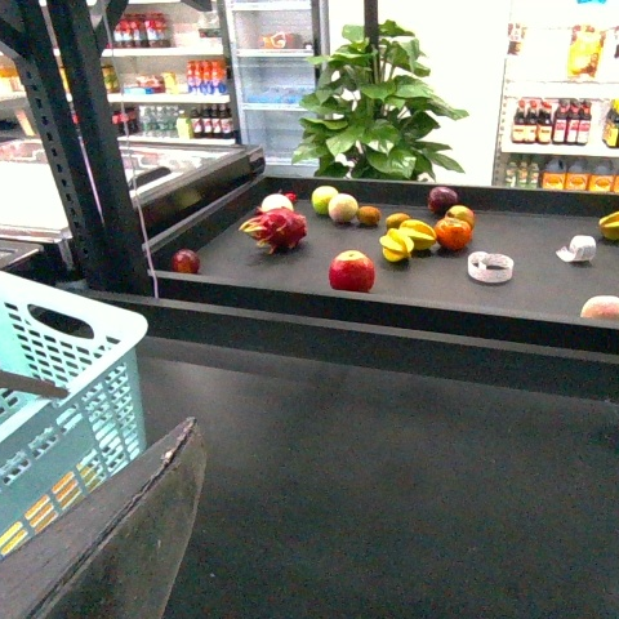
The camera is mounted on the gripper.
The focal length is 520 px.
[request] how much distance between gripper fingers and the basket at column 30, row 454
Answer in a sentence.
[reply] The straight-line distance between the gripper tips and the basket at column 30, row 454 is 16.1 in.
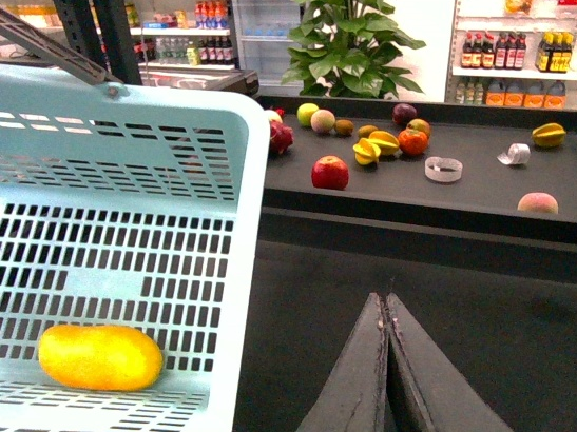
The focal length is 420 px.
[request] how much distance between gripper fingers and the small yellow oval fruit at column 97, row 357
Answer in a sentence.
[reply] The straight-line distance between the gripper tips and the small yellow oval fruit at column 97, row 357 is 16.2 in.
